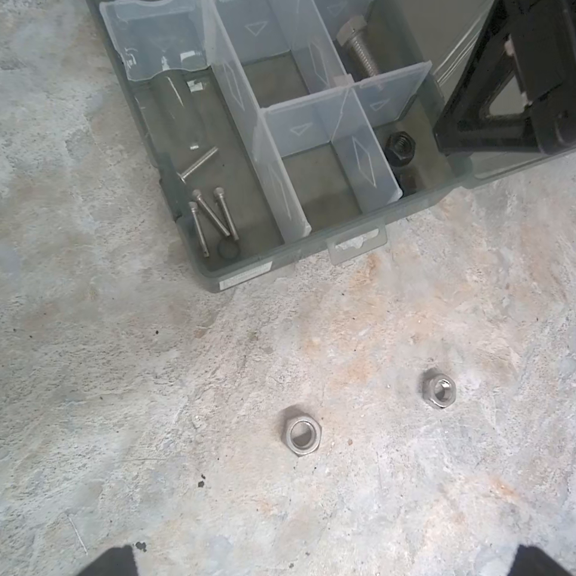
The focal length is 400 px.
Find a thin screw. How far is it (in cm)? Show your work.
Position in the image: (221, 201)
Opposite edges: (217, 187), (233, 239)
Span in the image = √((233 - 217)² + (239 - 187)²) = 54 px
Real span ≈ 3.5 cm
Distance from the camera = focal length × real span / span in the image = 400 × 3.5 / 54 = 25.9 cm
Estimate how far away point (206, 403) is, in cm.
25.9
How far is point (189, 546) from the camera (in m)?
0.245
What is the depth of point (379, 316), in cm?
29.8
